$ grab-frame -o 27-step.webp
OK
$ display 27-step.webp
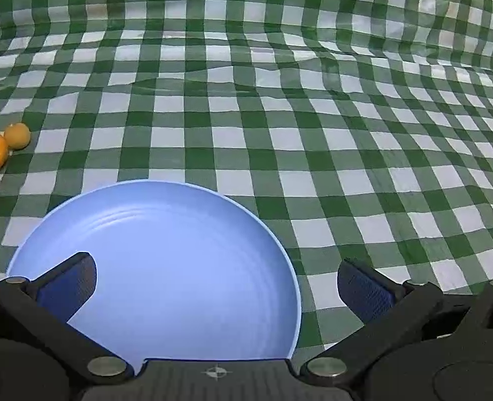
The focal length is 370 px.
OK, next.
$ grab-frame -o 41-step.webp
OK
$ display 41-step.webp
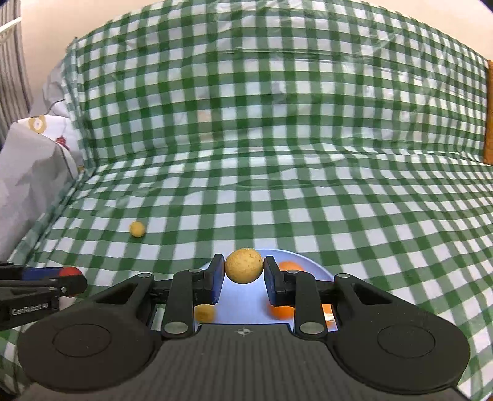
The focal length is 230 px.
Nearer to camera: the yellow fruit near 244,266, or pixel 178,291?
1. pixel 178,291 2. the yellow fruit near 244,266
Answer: 1
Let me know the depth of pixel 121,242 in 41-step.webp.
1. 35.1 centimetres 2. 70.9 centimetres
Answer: 1
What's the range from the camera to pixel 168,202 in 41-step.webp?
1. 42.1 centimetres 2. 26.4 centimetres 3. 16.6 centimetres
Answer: 1
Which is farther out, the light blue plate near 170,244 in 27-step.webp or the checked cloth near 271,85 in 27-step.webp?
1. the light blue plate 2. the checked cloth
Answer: 2
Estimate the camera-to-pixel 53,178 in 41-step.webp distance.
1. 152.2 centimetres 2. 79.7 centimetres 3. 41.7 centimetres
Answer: 3
